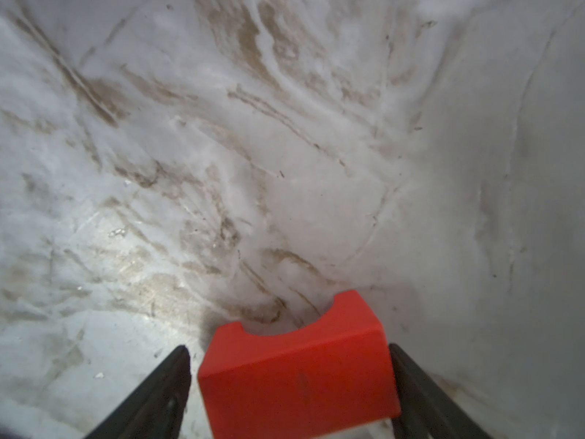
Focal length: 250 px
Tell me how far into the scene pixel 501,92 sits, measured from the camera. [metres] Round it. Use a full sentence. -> Seen from the camera, pixel 501,92 lies at a depth of 0.10 m.
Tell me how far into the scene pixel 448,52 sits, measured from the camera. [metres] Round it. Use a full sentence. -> Seen from the camera, pixel 448,52 lies at a depth of 0.10 m.
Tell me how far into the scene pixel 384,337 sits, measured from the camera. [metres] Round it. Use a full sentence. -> Seen from the camera, pixel 384,337 lies at a depth of 0.08 m.
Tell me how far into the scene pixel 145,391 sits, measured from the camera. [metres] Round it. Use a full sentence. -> Seen from the camera, pixel 145,391 lies at a depth of 0.07 m.
